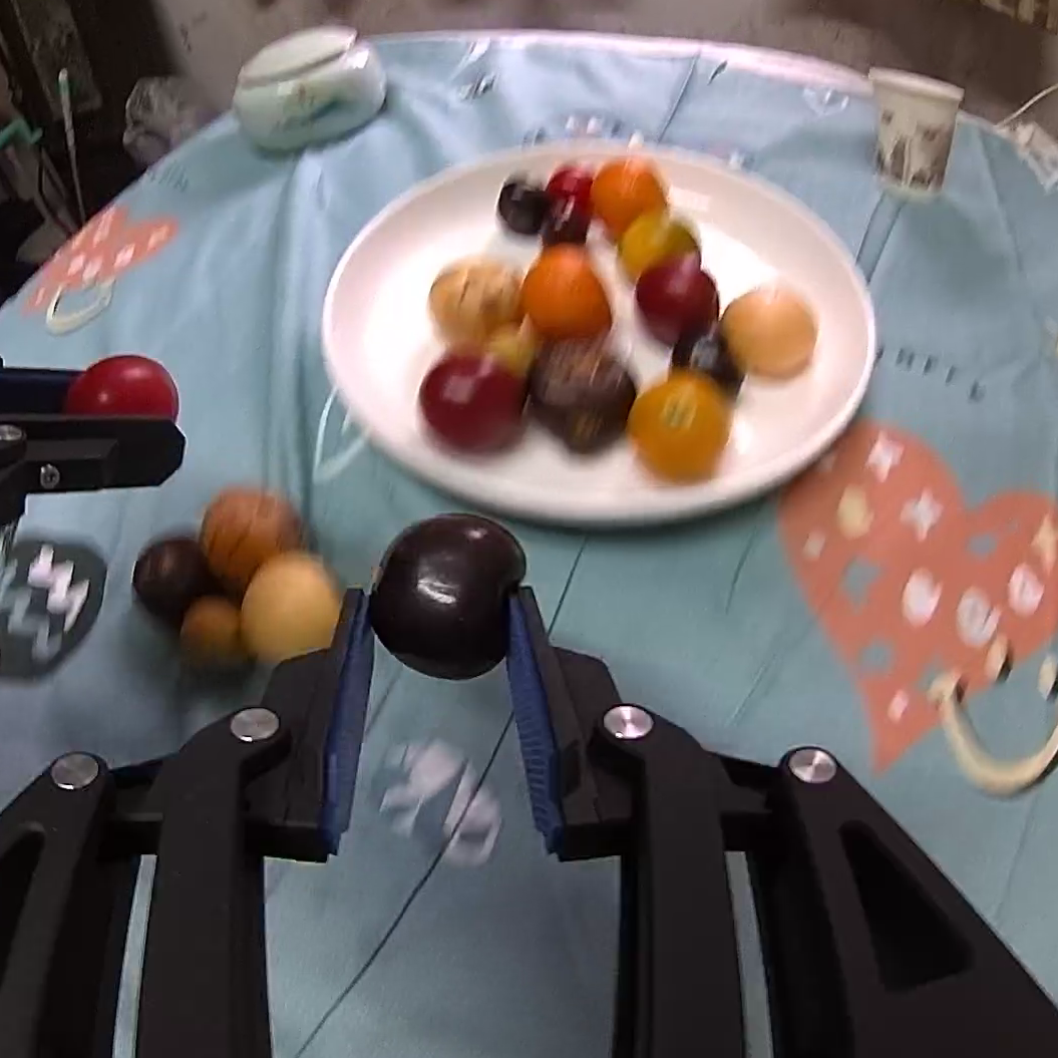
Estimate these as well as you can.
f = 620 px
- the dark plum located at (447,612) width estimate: 2.7 cm
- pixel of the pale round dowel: not in this picture
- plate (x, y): (372,358)
